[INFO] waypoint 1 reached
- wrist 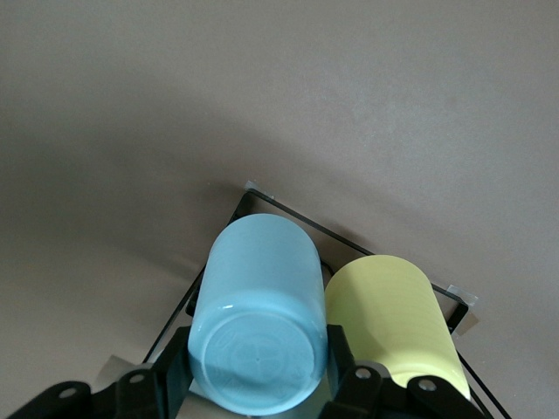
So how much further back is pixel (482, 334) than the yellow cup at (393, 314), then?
Just about 14.9 centimetres.
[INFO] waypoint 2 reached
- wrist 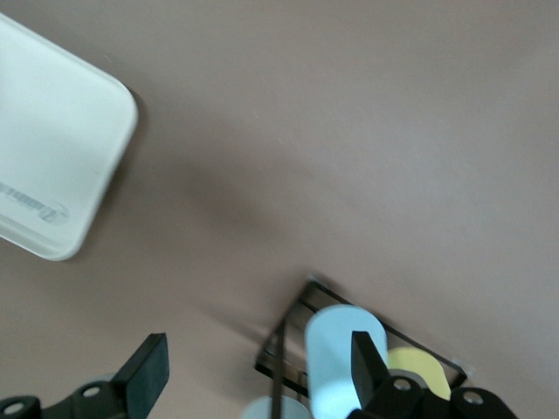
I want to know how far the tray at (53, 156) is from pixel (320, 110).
About 29.8 centimetres.
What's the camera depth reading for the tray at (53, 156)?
The tray at (53, 156) sits about 37.3 centimetres away.
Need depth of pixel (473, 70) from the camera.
It's roughly 34.6 centimetres from the lens.
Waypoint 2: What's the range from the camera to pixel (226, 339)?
It's roughly 41.6 centimetres from the lens.
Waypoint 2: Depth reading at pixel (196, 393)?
Roughly 43.2 centimetres from the viewpoint.
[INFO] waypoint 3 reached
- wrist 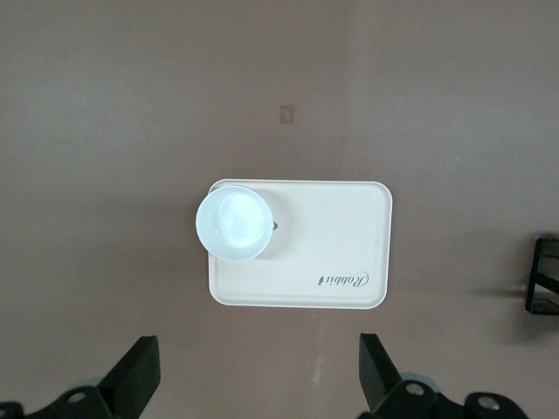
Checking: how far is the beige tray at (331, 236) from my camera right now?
57.3 centimetres from the camera.
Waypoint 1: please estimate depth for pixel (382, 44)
Roughly 26.5 centimetres.
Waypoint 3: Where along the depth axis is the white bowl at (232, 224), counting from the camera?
The depth is 56.0 centimetres.
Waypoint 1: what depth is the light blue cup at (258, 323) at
That's 13.0 centimetres.
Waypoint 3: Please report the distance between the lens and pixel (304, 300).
Somewhere near 59.2 centimetres.
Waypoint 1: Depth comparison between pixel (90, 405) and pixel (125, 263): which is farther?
Pixel (125, 263), I'd say.
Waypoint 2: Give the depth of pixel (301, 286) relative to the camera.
Its depth is about 39.9 centimetres.
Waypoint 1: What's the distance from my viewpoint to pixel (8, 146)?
It's about 29.0 centimetres away.
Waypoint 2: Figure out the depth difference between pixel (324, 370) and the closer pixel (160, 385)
12.1 centimetres, approximately.
